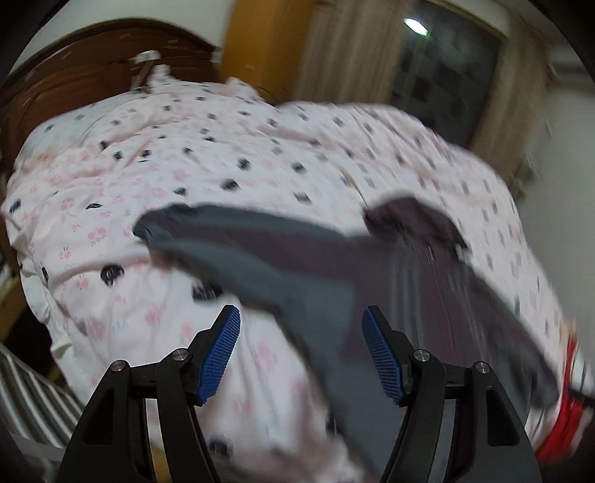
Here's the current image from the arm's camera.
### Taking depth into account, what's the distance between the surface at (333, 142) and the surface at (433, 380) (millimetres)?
Approximately 808 millimetres

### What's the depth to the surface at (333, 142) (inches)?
Approximately 29.0 inches

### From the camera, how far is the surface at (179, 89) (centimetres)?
Approximately 75.7 centimetres

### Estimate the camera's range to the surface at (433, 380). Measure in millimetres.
Approximately 57 millimetres

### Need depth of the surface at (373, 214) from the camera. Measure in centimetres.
Approximately 40.5 centimetres

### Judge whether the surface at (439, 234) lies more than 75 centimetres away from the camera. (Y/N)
N

